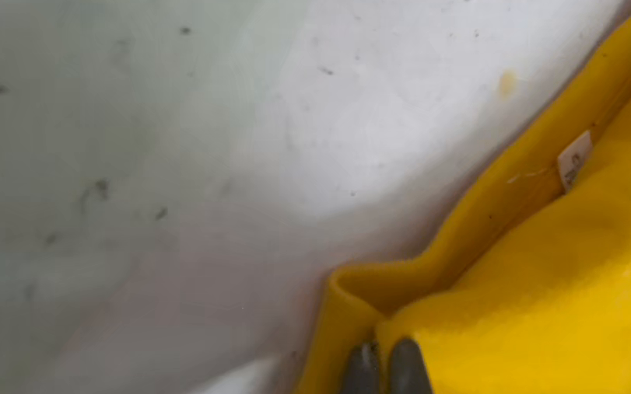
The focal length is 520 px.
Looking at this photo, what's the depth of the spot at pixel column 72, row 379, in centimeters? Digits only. 8.8
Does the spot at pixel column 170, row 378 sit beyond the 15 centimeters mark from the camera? No.
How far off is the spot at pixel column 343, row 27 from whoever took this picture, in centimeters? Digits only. 8.4
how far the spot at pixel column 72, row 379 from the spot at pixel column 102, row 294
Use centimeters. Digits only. 1.3
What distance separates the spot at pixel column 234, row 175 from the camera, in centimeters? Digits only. 8.6
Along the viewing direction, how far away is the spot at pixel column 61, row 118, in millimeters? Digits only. 70
